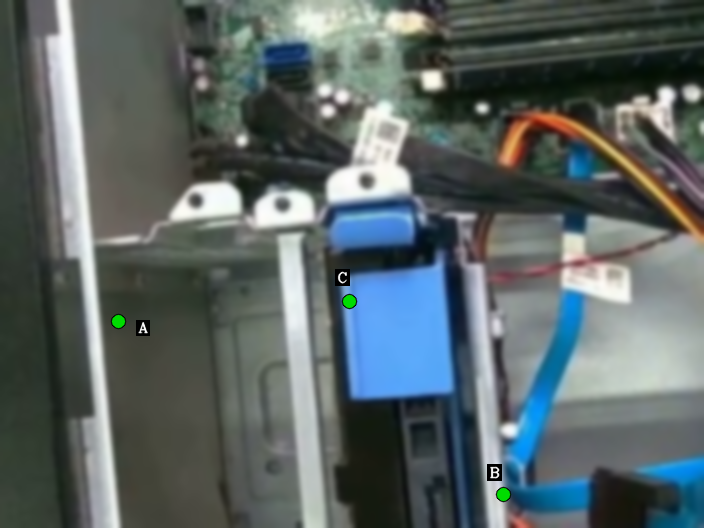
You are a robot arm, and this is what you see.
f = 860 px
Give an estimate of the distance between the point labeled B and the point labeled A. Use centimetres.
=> 11.7 cm
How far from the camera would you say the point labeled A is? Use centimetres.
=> 24.0 cm
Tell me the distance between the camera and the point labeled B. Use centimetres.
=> 18.4 cm
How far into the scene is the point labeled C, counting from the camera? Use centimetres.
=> 17.6 cm
